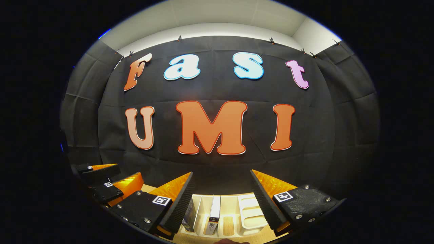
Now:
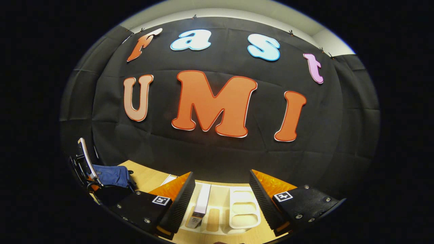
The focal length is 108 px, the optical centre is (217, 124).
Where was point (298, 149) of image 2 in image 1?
[296, 154]
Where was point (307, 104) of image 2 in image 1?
[296, 112]
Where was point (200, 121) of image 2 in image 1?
[202, 145]
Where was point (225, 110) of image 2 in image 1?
[222, 133]
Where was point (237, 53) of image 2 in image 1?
[225, 77]
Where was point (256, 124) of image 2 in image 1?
[252, 140]
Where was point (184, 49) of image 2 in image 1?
[177, 78]
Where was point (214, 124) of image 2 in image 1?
[215, 146]
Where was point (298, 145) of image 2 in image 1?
[295, 151]
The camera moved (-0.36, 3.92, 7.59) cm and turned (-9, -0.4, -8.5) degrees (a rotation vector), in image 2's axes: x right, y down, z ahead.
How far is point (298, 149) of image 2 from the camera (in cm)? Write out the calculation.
In image 1: (296, 154)
Lens distortion: too large to triangulate
Depth by eye: about 53.9 cm
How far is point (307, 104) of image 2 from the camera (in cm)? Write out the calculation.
In image 1: (296, 112)
Lens distortion: too large to triangulate
Depth by eye: about 47.5 cm
